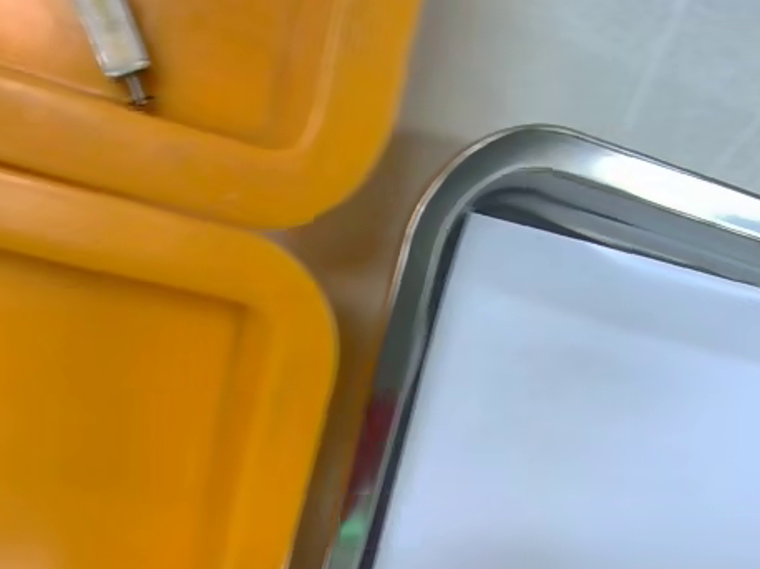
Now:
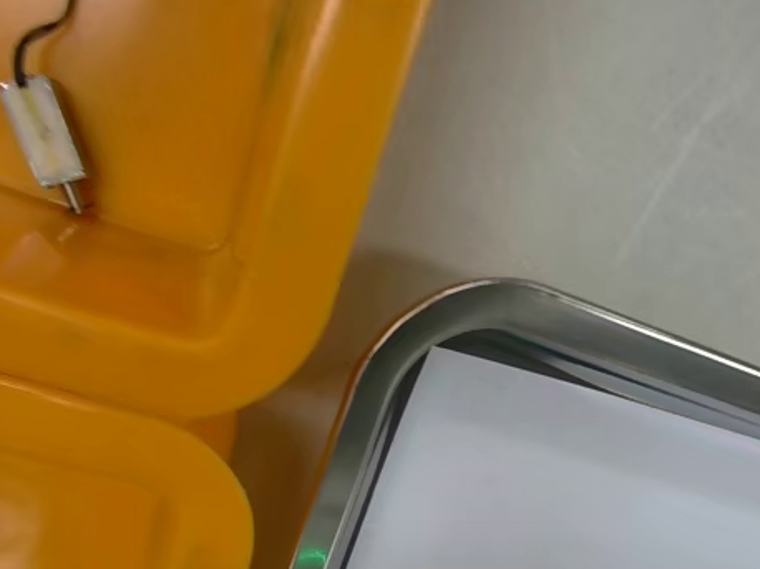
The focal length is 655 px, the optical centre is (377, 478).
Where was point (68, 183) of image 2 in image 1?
[134, 73]
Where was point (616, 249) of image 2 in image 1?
[624, 114]
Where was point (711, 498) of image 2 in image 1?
[735, 359]
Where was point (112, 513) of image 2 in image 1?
[180, 407]
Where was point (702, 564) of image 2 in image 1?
[734, 429]
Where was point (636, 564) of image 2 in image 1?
[671, 432]
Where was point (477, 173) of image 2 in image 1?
[492, 48]
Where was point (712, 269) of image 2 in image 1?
[714, 128]
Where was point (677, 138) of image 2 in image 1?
[671, 1]
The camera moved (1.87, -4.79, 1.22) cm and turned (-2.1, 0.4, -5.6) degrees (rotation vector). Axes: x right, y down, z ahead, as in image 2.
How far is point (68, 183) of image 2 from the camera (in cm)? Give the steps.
In image 1: (134, 73)
Lens distortion: small
With the camera's turn undone = (134, 73) rotated by (2.1, -0.4, 5.6) degrees = (166, 15)
Parallax in y = 15 - 183 = -168 px
Pixels from centre = 15 - 478 = -463 px
Depth = (focal length × move down - pixels from centre × move ahead) / parallax = (655 × (-4.79) - (-463) × 1.22) / (-168) = (-3137.45 - (-564.86)) / (-168) = -2572.59 / (-168) = 15.3 cm
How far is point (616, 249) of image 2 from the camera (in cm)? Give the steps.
In image 1: (624, 114)
Lens distortion: small
With the camera's turn undone = (624, 114) rotated by (2.1, -0.4, 5.6) degrees = (660, 109)
Parallax in y = 109 - 249 = -140 px
Pixels from centre = 109 - 478 = -369 px
Depth = (focal length × move down - pixels from centre × move ahead) / parallax = (655 × (-4.79) - (-369) × 1.22) / (-140) = (-3137.45 - (-450.18)) / (-140) = -2687.27 / (-140) = 19.2 cm
